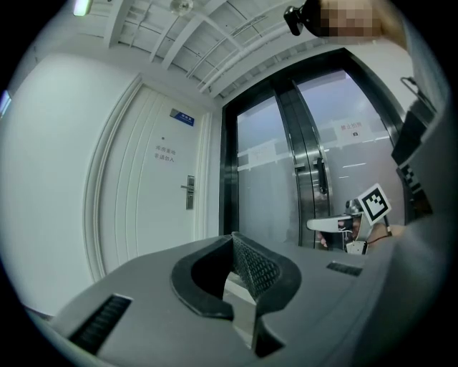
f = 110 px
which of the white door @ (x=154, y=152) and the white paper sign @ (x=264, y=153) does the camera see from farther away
The white paper sign.
